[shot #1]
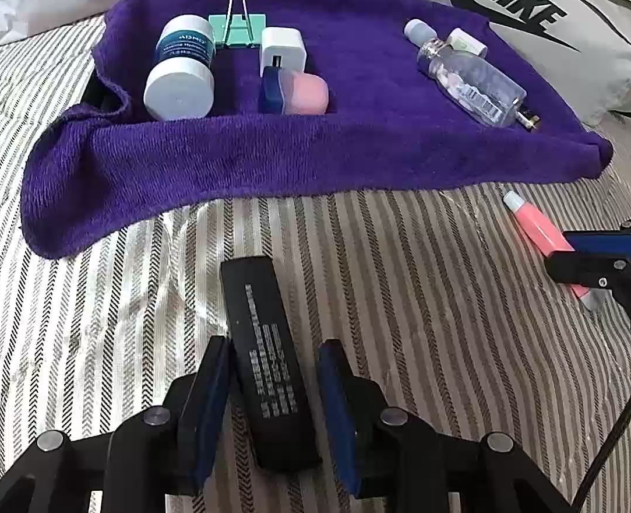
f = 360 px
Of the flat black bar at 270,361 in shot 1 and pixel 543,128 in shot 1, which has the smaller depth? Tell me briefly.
The flat black bar at 270,361 in shot 1, by the look of it.
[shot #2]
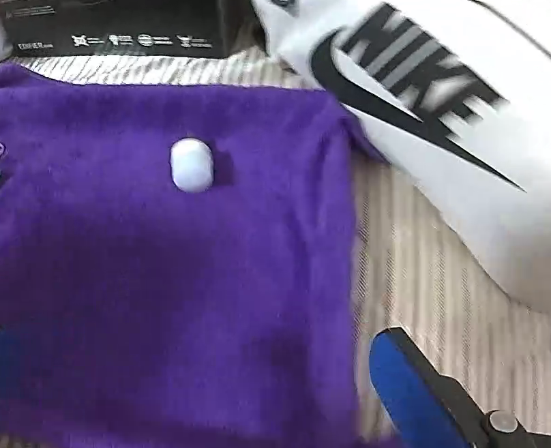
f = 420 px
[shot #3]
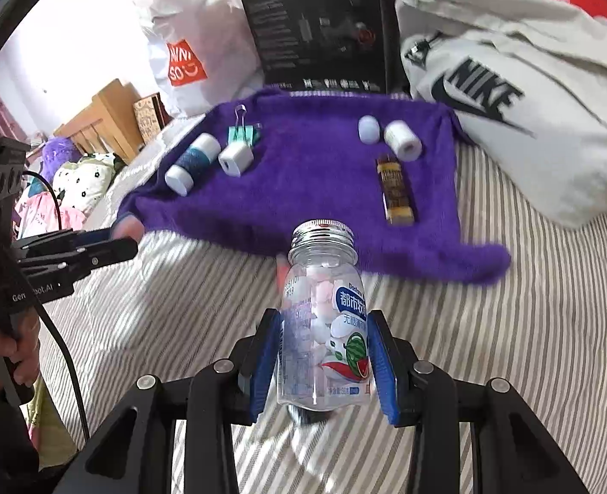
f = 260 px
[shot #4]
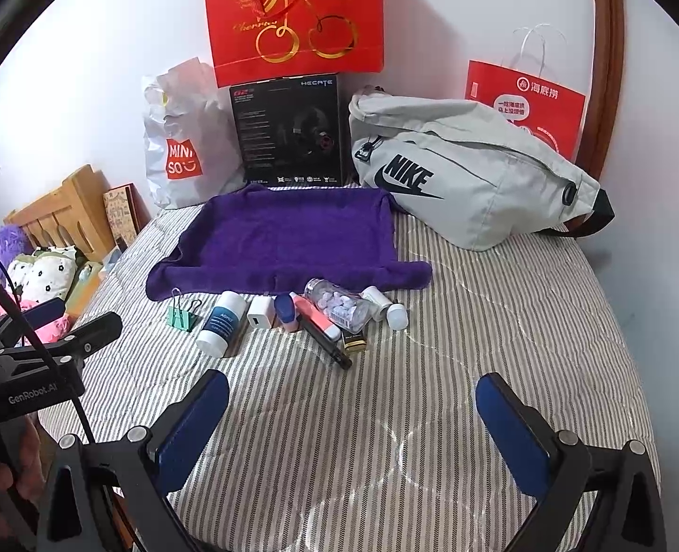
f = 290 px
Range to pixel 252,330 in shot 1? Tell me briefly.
Roughly 11.8 cm from the viewpoint.
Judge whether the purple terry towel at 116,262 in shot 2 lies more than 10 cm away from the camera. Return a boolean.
true
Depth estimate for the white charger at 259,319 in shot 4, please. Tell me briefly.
Close to 32.2 cm.
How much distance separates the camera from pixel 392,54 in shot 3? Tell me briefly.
It's about 28.4 cm away.
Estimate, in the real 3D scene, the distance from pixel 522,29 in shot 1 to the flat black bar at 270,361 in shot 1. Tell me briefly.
The distance is about 38.6 cm.
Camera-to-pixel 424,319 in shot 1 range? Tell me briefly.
Depth: 14.4 cm.
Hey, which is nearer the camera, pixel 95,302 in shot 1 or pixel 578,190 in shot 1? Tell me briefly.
Pixel 95,302 in shot 1 is closer.
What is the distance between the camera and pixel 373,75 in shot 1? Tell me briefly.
Approximately 22.6 cm.
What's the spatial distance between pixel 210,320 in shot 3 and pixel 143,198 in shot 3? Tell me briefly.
Just about 17.3 cm.
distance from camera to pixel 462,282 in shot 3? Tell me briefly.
Its depth is about 16.6 cm.
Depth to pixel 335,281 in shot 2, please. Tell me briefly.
I'd say 18.5 cm.
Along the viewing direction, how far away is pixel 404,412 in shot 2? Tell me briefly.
Its depth is about 9.3 cm.
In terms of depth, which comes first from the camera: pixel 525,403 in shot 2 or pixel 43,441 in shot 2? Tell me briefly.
It's pixel 43,441 in shot 2.
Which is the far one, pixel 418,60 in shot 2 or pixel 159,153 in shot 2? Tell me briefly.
Pixel 159,153 in shot 2 is farther.
